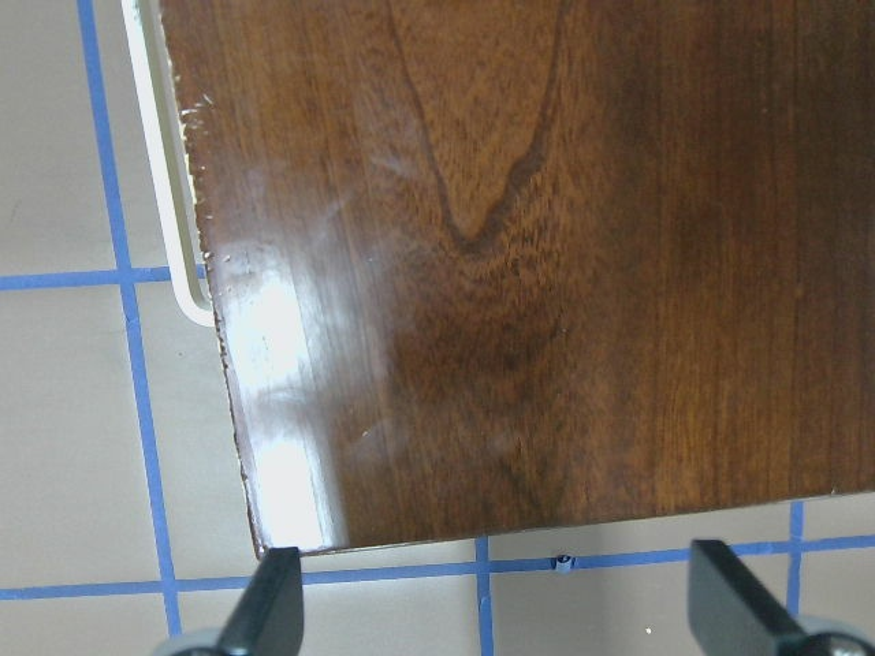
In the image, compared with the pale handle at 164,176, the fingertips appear lower.
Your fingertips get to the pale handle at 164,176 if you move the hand 5.5 in left, 4.4 in up and 5.7 in forward.
